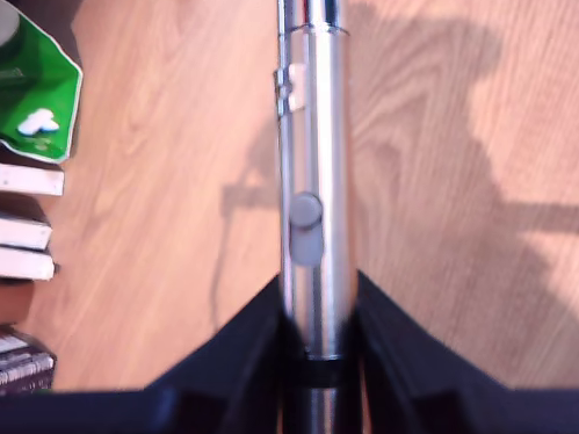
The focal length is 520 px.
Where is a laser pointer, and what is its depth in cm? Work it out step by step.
Location: (315, 120)
Edge pixels: (279, 193), (345, 191)
Apparent size = √((345 - 279)² + (193 - 191)²) = 66 px
True size ≈ 1.3 cm
Distance from the camera = focal length · true size / apparent size = 520 · 1.3 / 66 = 10.2 cm
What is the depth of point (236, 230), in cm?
31.3
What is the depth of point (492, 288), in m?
0.254
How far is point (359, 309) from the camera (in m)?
0.108
